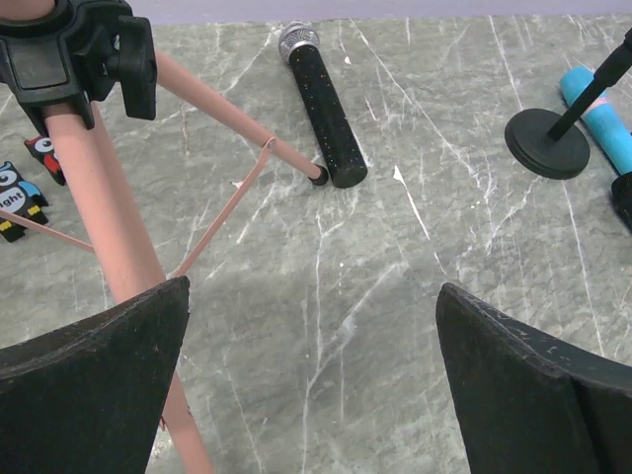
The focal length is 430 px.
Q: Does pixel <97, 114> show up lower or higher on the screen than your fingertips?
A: Higher
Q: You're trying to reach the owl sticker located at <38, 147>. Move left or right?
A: Left
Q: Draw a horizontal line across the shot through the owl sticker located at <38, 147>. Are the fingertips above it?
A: No
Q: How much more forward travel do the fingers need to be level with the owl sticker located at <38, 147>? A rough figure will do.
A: 0.24 m
